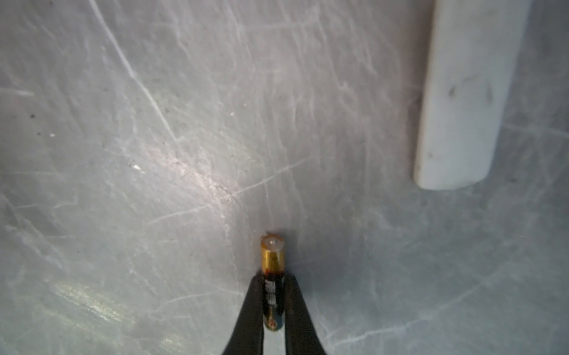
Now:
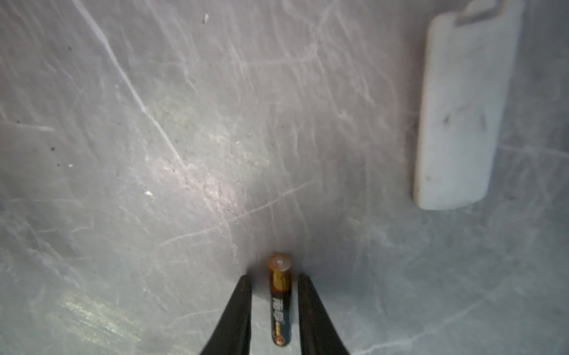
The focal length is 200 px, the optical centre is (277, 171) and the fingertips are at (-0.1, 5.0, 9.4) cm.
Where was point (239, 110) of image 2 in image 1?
[235, 78]
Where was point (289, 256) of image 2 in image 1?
[283, 237]
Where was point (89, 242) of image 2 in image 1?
[72, 219]
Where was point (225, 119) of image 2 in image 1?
[219, 88]
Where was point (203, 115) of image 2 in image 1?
[195, 82]
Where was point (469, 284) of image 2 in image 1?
[466, 269]
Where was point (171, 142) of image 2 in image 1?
[161, 111]
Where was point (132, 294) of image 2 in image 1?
[118, 276]
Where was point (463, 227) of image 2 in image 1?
[462, 210]
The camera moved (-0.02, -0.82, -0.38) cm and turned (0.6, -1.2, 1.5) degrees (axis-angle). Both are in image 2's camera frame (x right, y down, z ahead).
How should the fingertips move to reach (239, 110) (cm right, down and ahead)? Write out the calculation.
In image 1: (235, 78)
Lens distortion: small
With the camera's turn undone = (235, 78) rotated by (-0.6, 1.2, -1.5) degrees = (237, 82)
Parallax in y = 82 − 110 = -28 px
Pixels from centre = 82 − 171 = -89 px
Depth = (focal length × move down − pixels from centre × move ahead) / parallax = (200 × (-0.82) − (-89) × (-0.38)) / (-28) = (-164 − 33.82) / (-28) = -197.82 / (-28) = 7.1 cm
Right of the camera ≈ -1.3 cm
Down from the camera ≈ -2.0 cm
Offset = (right, down, depth) − fingertips = (-1.3, -2.0, 7.1) − (-0.1, 5.0, 9.4) = (-1.2, -7.0, -2.3) cm
Between the fingers? no
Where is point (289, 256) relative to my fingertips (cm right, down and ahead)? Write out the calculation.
In image 1: (283, 237)
Lens distortion: small, but non-square pixels can throw off triangulation
Estimated depth ≈ 9.3 cm
Right of the camera ≈ 0.6 cm
Down from the camera ≈ 3.7 cm
Offset = (right, down, depth) − fingertips = (0.6, 3.7, 9.3) − (-0.1, 5.0, 9.4) = (0.7, -1.3, -0.1) cm
Between the fingers? maybe
